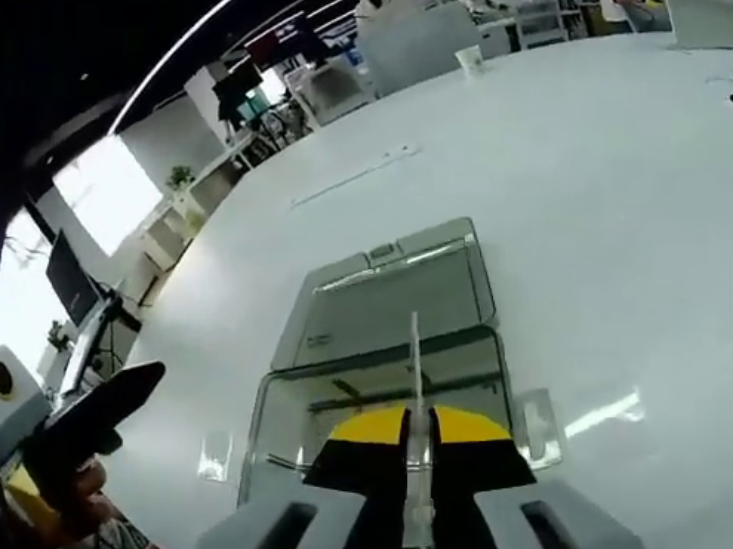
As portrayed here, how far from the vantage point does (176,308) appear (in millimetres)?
565

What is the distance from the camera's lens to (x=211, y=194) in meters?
3.76

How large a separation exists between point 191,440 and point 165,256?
15.356ft

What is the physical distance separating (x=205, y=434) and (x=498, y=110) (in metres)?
0.62

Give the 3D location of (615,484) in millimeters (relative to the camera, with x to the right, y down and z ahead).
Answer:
(118, 108, 90)

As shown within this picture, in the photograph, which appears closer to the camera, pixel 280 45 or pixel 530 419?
pixel 530 419

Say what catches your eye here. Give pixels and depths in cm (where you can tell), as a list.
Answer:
- clear dual guide fixture [332, 389]
- small cup [468, 56]: 63.8 cm
- flat clear panel [391, 296]
- white table [621, 234]: 18.0 cm
- thin clear divider [415, 352]

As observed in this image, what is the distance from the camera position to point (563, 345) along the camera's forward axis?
6.29 inches

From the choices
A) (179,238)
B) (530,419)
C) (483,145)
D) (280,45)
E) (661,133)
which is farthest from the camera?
(179,238)

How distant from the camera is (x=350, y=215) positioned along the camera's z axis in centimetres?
42.1

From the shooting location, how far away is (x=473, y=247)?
0.22 meters

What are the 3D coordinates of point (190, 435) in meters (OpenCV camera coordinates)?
(-0.208, 0.181, 0.281)

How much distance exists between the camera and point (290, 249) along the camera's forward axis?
0.44 m

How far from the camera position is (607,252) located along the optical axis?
179 mm

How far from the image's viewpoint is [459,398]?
0.17m

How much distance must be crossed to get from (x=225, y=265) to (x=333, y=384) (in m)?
0.43

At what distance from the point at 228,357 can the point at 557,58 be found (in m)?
0.96
